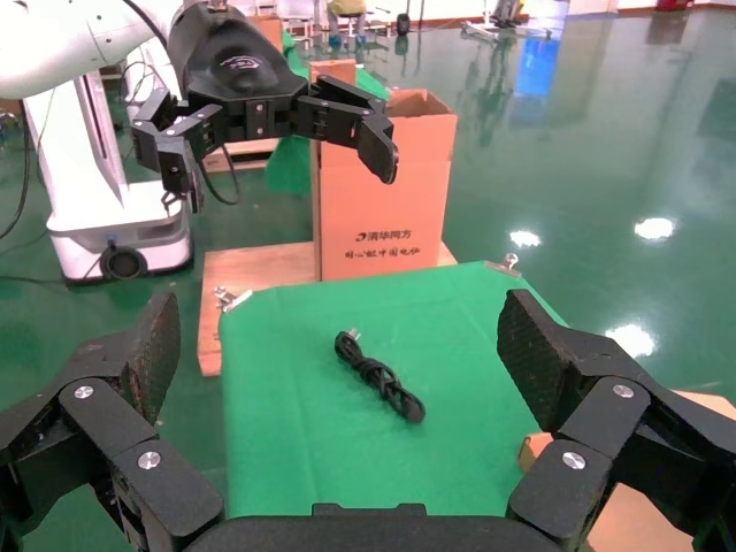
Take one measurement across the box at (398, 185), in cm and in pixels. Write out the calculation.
True span ≈ 44.0 cm
Edge pixels: (313, 185), (447, 185)
Apparent span = 447 - 313 = 134 px
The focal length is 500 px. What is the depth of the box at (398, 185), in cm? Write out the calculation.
Distance = focal length × true span / apparent span = 500 × 44.0 / 134 = 164.2 cm
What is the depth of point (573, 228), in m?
2.599
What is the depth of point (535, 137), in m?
3.648
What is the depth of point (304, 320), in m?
0.927
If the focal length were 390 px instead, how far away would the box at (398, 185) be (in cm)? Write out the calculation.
Distance = focal length × true span / apparent span = 390 × 44.0 / 134 = 128.1 cm
